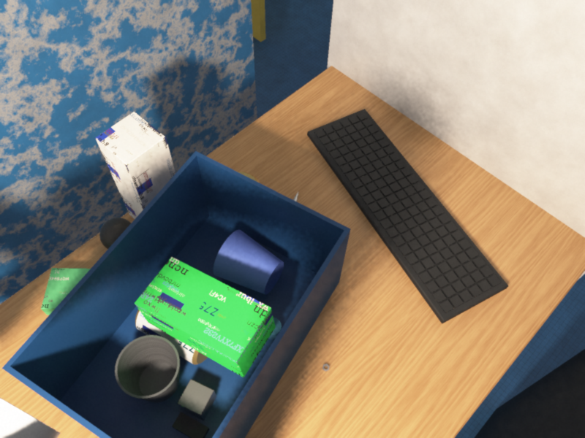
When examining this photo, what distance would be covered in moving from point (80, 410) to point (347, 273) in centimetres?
45.0

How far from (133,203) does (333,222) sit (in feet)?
1.098

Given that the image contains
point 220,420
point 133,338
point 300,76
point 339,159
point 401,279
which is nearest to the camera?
point 220,420

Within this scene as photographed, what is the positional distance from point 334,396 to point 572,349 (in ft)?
4.174

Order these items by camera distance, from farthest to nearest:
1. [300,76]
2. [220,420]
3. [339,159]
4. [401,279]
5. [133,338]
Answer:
[300,76] > [339,159] > [401,279] > [133,338] > [220,420]

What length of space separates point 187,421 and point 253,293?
215 millimetres

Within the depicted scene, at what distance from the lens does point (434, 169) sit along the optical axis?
1.008 m

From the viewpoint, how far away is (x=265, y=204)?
31.48 inches

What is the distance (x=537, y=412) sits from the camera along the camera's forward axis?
1089 mm

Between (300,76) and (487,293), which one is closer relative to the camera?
(487,293)

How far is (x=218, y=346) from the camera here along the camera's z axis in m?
0.675

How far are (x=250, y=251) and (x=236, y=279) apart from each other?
0.158 ft

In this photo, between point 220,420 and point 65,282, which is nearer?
point 220,420

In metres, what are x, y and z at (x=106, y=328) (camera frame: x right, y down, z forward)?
(-0.274, 0.161, 0.796)

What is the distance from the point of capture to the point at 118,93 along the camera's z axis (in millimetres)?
1132

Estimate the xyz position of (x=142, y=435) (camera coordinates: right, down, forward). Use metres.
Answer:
(-0.207, 0.301, 0.750)

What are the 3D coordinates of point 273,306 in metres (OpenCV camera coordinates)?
(-0.029, 0.138, 0.855)

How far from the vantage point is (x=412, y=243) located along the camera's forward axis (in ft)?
2.965

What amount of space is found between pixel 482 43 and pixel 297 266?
18.01 inches

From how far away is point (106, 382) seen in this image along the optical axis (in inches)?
31.01

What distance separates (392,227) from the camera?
0.920 metres

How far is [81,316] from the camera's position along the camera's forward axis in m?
0.720

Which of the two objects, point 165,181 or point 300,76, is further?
point 300,76
